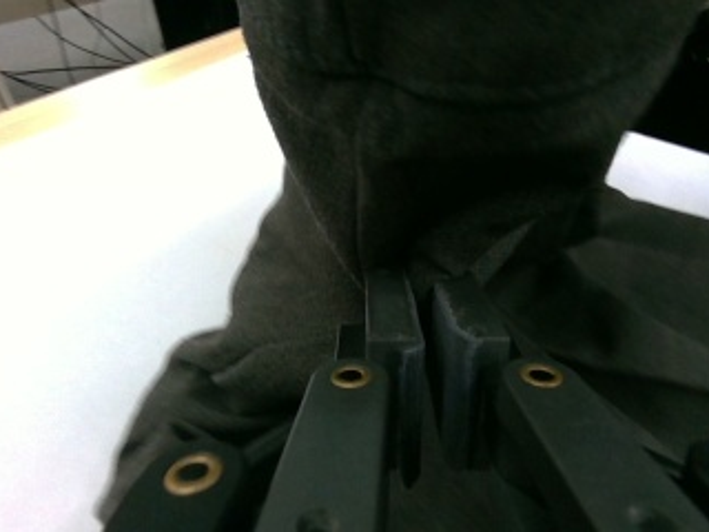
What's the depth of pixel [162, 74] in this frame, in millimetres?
500 mm.
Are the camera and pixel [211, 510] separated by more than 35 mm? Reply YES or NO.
YES.
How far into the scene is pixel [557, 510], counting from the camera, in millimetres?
52 mm.
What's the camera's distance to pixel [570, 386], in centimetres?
6.7 cm.
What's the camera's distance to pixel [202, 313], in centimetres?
26.1 cm.
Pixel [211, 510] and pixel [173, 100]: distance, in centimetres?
43.4 cm.
